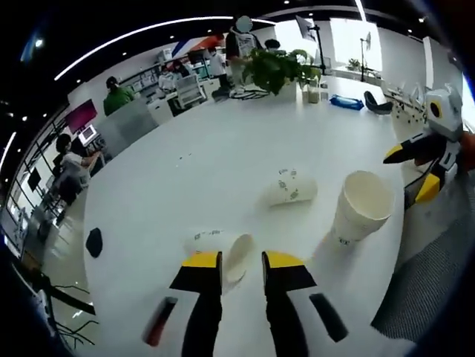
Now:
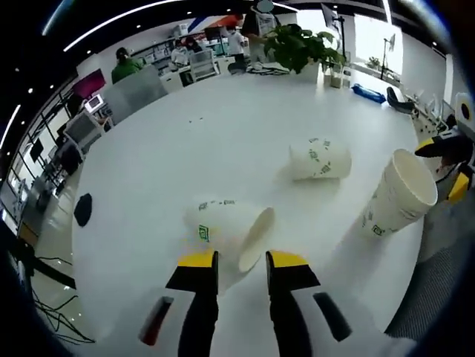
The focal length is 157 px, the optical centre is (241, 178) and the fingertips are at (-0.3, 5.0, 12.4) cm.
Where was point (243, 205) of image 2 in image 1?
[227, 234]
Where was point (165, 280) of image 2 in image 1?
[169, 282]
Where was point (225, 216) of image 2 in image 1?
[214, 243]
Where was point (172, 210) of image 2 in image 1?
[171, 240]
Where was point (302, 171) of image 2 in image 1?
[275, 199]
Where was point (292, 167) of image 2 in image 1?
[266, 196]
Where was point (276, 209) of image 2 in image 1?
[254, 234]
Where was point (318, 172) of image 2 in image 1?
[288, 198]
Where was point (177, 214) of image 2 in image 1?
[175, 243]
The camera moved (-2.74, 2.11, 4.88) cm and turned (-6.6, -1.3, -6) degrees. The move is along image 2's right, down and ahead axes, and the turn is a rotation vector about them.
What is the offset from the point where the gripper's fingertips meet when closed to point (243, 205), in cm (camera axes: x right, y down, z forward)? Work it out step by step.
In image 1: (227, 234)
Lens distortion: too large to triangulate
Estimated depth ~ 15.3 cm
Right of the camera = (x - centre x) * depth / focal length = (243 - 241) * 15.3 / 157 = 0.2 cm
Down from the camera = (y - centre y) * depth / focal length = (205 - 178) * 15.3 / 157 = 2.6 cm
Offset = (right, down, depth) - fingertips = (0.2, 2.6, 15.3) - (-0.3, 5.0, 12.4) = (0.5, -2.4, 2.9) cm
Between the fingers? no
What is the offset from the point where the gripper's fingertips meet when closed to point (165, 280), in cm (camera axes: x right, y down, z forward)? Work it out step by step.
In image 1: (169, 282)
Lens distortion: too large to triangulate
Estimated depth ~ 15.7 cm
Right of the camera ~ -9.9 cm
Down from the camera ~ 13.3 cm
Offset = (right, down, depth) - fingertips = (-9.9, 13.3, 15.7) - (-0.3, 5.0, 12.4) = (-9.6, 8.3, 3.3) cm
Between the fingers? no
